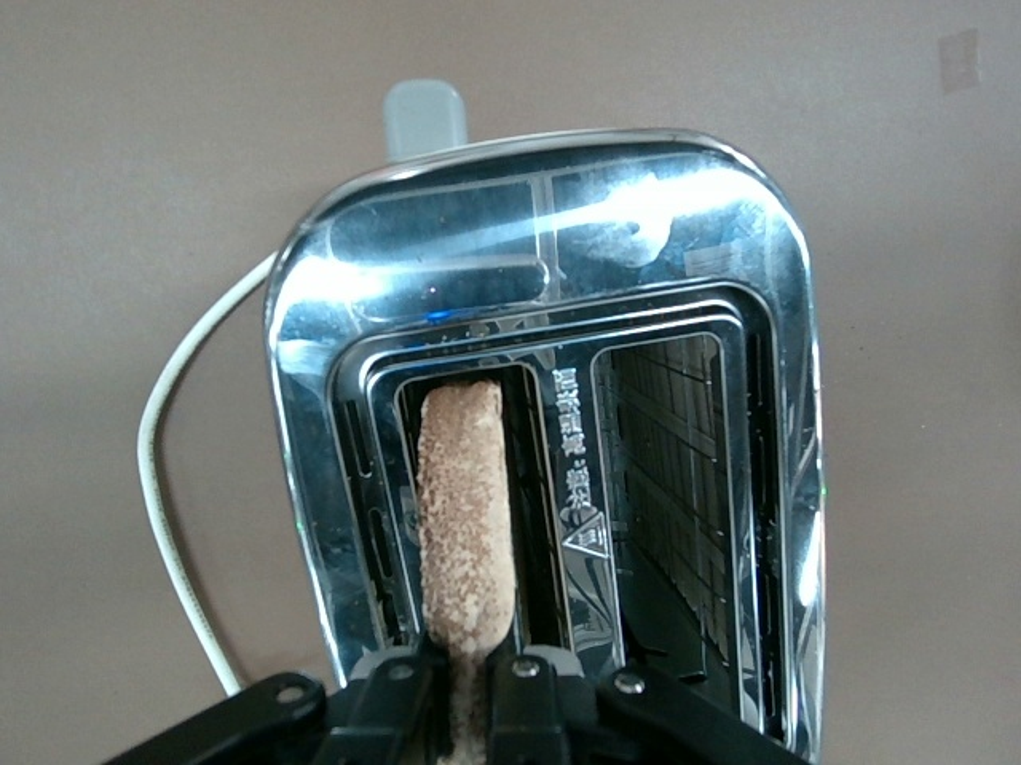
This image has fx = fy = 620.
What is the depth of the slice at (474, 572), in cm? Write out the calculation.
Real size ≈ 1.9 cm
Opposite edges: (422, 576), (514, 570)
Size in the image = √((514 - 422)² + (576 - 570)²) = 92 px
Distance = focal length × real size / size in the image = 620 × 1.9 / 92 = 12.8 cm
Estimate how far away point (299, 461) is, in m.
0.16
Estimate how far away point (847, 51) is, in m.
0.34
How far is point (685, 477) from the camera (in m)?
0.22
